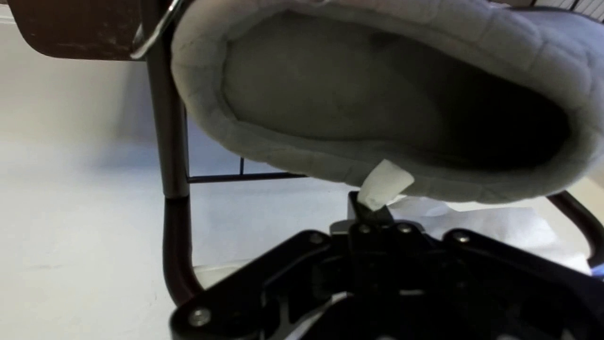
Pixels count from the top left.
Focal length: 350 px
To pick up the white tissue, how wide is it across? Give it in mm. about 16 millimeters
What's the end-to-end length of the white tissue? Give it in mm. about 24 millimeters
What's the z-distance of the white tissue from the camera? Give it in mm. about 153 millimeters
